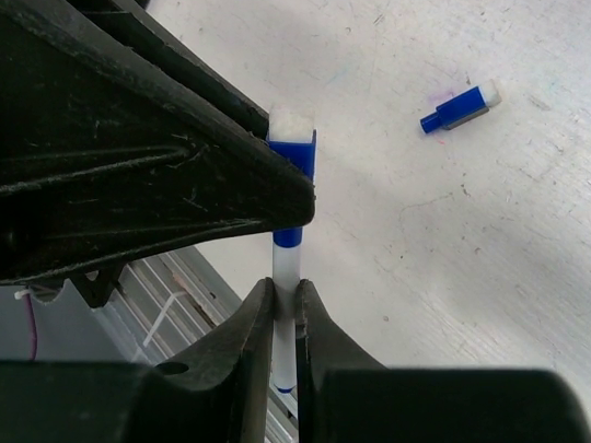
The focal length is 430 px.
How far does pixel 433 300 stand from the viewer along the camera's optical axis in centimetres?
23.8

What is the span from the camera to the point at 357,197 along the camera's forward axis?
26.3 centimetres

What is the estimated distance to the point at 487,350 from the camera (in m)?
0.222

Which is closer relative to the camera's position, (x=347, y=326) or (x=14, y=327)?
(x=347, y=326)

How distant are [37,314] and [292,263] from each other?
445mm

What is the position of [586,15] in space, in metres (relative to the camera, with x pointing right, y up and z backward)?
(0.136, 0.096, -0.200)

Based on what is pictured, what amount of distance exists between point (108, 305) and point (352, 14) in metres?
0.324

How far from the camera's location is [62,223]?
10.9 cm

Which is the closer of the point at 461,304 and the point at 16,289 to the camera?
the point at 461,304

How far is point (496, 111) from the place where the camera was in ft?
0.724

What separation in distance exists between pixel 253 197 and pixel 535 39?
0.603ft

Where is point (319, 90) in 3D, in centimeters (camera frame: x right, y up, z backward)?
(1.5, 8.3, -27.7)

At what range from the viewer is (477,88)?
0.215 metres

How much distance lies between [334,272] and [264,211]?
6.54 inches

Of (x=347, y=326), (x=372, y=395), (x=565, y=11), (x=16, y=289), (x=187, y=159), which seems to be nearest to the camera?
(x=372, y=395)

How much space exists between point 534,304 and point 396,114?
0.127 meters

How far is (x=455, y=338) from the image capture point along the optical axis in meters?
0.231

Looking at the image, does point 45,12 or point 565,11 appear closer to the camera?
point 45,12

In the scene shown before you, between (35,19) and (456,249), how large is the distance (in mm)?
209

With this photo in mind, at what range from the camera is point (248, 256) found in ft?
1.013

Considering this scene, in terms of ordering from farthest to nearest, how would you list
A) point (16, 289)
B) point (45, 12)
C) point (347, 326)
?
point (16, 289) → point (347, 326) → point (45, 12)

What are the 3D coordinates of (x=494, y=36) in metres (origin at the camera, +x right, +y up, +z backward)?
(0.102, 0.095, -0.221)

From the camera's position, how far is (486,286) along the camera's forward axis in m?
0.223
